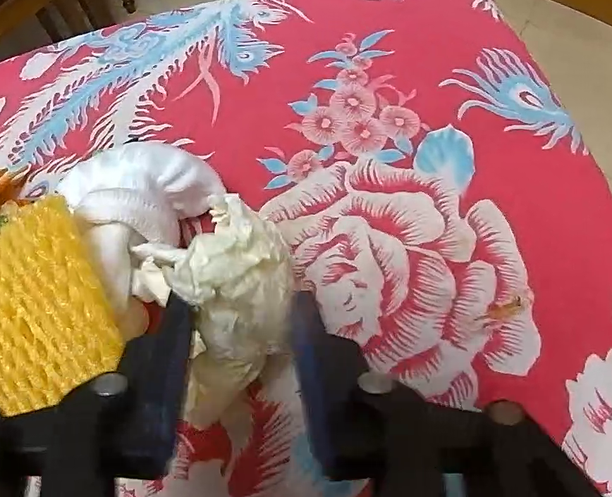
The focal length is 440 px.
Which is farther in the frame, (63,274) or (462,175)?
(462,175)

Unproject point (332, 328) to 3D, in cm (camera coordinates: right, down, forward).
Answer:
(1.0, 2.9, 15.5)

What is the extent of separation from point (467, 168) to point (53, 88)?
0.895 feet

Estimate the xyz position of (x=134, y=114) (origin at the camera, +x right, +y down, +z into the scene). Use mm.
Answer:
(-98, -76, 226)

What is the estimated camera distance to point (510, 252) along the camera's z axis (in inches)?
6.27

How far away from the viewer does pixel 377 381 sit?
0.280 ft

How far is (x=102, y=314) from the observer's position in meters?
0.12

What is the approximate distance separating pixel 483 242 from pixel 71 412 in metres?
0.15

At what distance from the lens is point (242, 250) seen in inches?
4.71

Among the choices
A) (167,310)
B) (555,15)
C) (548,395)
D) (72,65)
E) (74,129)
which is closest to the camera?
(167,310)

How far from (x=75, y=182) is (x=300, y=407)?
0.12 metres

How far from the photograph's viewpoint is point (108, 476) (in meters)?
0.06

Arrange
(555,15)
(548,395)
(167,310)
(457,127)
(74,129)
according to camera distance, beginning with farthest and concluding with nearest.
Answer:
(555,15) > (74,129) > (457,127) > (548,395) > (167,310)

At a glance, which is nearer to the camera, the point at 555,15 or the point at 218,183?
the point at 218,183

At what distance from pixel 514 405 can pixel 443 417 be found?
15 mm

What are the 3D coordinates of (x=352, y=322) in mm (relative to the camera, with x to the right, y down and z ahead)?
(17, 27, 155)

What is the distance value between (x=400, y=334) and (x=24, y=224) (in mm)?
131

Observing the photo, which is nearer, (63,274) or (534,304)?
(63,274)

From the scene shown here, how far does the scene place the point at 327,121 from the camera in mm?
204

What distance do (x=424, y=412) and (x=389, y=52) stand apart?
8.15 inches

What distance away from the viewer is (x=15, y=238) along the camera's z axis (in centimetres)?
11.5

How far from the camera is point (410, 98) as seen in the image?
20.6 cm

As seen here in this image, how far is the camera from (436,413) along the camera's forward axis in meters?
0.08
